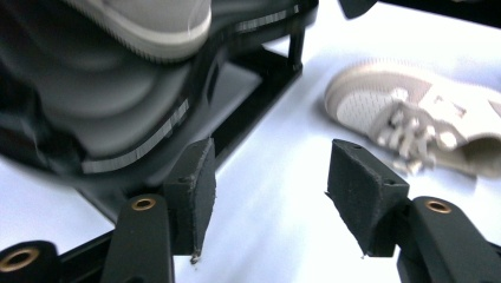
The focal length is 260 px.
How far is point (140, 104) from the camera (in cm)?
15.7
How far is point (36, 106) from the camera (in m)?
0.136
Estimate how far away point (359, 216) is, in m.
0.082
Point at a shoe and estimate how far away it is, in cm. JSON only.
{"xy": [427, 114], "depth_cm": 20.4}
